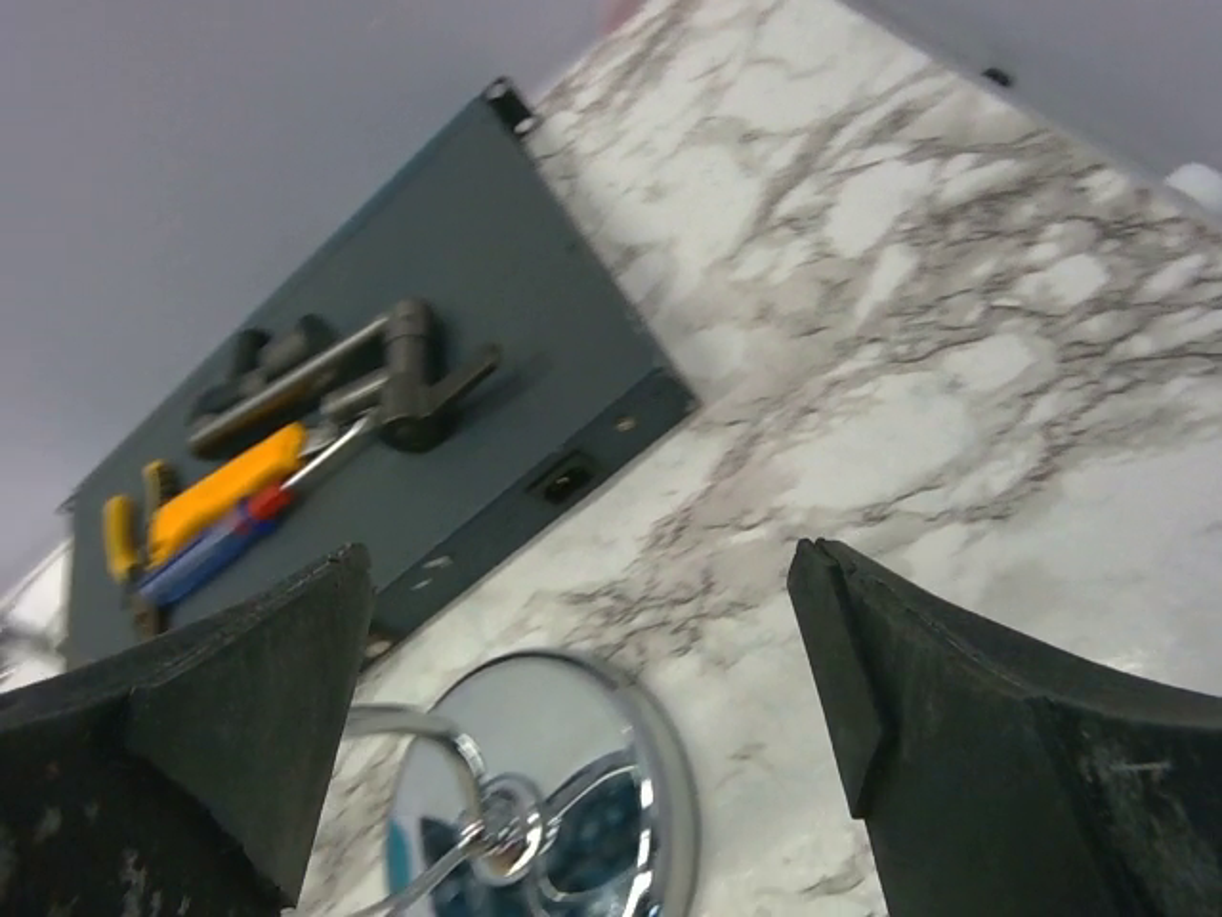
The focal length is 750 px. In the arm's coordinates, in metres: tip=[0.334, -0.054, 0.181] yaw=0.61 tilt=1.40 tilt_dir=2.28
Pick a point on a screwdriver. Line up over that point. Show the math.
Screwdriver: at (252, 520)
Spot straight below the gripper: (840, 703)
Offset right in the image ≈ -0.289 m
Offset up in the image ≈ 0.119 m
Image right, in the arm's axes = (cos(yaw), sin(yaw)) = (cos(0.61), sin(0.61)) = (0.820, 0.573)
Image up, in the arm's axes = (-sin(yaw), cos(yaw)) = (-0.573, 0.820)
Move = offset right · image right + offset up · image up = -0.289 · (0.820, 0.573) + 0.119 · (-0.573, 0.820) = (-0.305, -0.068) m
Target = tip + move = (0.334, -0.054) + (-0.305, -0.068) = (0.029, -0.122) m
Length of the move = √((-0.305)² + (-0.068)²) = 0.312 m
Lined up to begin with (within 0.02 m)? 0.312 ≥ 0.02, so no
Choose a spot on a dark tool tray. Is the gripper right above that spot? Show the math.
Dark tool tray: at (468, 234)
Spot straight below the gripper: (840, 703)
Offset right in the image ≈ -0.158 m
Offset up in the image ≈ 0.273 m
Image right, in the arm's axes = (cos(yaw), sin(yaw)) = (cos(0.61), sin(0.61)) = (0.820, 0.573)
Image up, in the arm's axes = (-sin(yaw), cos(yaw)) = (-0.573, 0.820)
Move = offset right · image right + offset up · image up = -0.158 · (0.820, 0.573) + 0.273 · (-0.573, 0.820) = (-0.286, 0.133) m
Target = tip + move = (0.334, -0.054) + (-0.286, 0.133) = (0.048, 0.079) m
Length of the move = √((-0.286)² + 0.133²) = 0.315 m
Lined up (within 0.02 m)? 0.315 ≥ 0.02, so no
